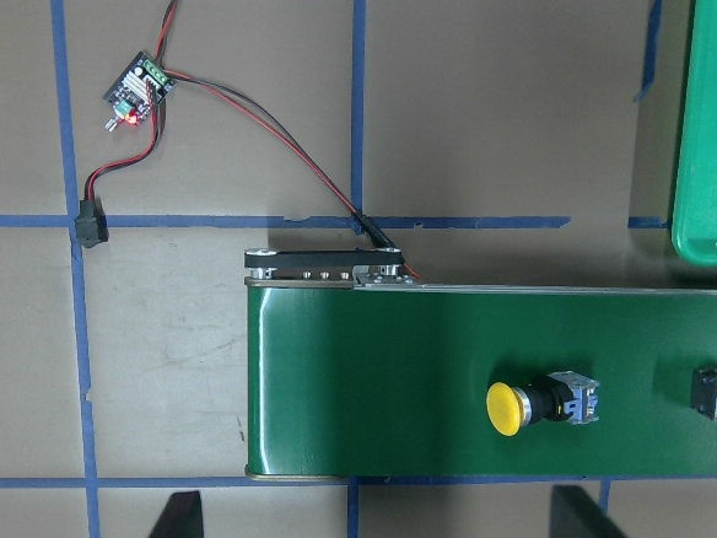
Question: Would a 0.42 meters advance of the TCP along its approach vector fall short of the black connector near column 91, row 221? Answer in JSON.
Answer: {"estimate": false}

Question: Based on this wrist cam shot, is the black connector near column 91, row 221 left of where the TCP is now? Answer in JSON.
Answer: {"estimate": true}

